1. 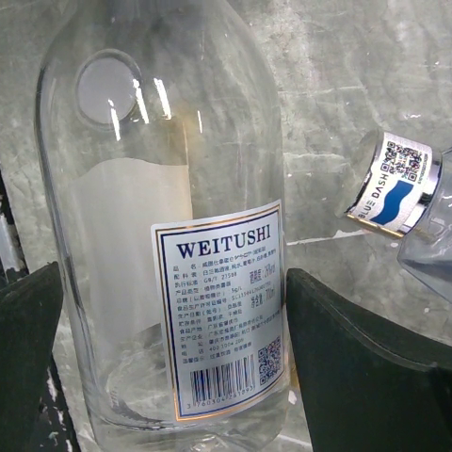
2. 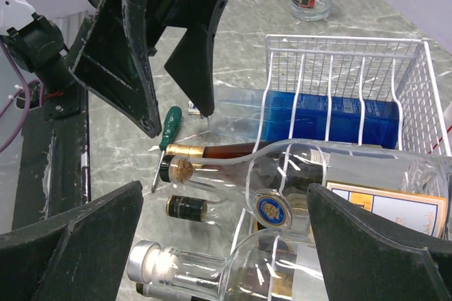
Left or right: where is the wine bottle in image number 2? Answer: Right
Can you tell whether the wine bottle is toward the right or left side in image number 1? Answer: Left
